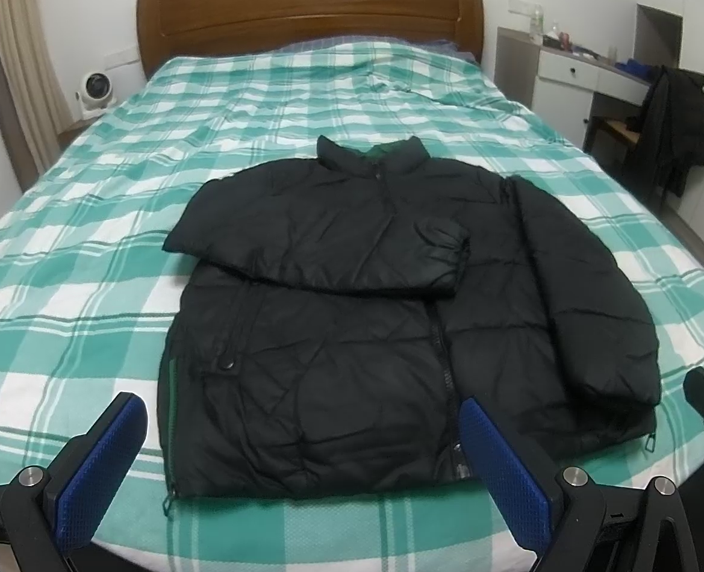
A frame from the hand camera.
[request] Along the viewing direction, how far away is the point at (x=261, y=493)? [cm] Digits only.
[reply] 25.0
[request] Which is further into the scene, the bed at pixel (x=22, y=313) or the point at (x=499, y=554)?
[reply] bed at pixel (x=22, y=313)
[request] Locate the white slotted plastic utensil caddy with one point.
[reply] no white slotted plastic utensil caddy in this image
